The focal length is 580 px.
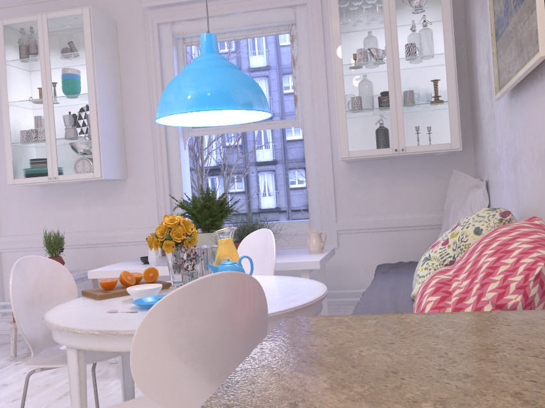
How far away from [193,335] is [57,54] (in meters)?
3.65

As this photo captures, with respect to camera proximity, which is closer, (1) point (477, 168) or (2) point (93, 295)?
(2) point (93, 295)

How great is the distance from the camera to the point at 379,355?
0.66 meters

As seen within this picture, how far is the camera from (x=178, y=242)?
2.68 m

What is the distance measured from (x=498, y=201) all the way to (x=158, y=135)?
107 inches

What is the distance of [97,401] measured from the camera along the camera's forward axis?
7.13ft

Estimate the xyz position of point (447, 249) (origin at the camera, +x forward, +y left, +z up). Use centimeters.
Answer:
(237, -72, -19)

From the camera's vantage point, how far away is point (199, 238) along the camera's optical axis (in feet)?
13.3

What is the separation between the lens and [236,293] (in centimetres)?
153

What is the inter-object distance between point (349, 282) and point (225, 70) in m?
2.30

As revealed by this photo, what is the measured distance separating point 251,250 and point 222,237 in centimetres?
76

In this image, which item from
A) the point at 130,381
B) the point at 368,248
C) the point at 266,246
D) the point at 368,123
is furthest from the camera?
the point at 368,248

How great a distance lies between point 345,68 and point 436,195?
3.80ft

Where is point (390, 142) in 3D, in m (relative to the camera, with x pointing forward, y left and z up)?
(3.92, -0.80, 0.42)

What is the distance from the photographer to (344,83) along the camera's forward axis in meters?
3.98

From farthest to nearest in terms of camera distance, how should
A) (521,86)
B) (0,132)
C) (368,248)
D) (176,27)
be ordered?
(0,132) → (176,27) → (368,248) → (521,86)

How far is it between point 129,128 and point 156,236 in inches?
90.9

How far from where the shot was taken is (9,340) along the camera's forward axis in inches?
188

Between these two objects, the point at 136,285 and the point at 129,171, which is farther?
the point at 129,171

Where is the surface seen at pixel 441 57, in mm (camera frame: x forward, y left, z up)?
(3828, -1129, 978)

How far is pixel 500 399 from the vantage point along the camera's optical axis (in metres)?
0.50

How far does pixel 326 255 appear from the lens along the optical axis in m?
3.70

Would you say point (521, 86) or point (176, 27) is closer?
point (521, 86)
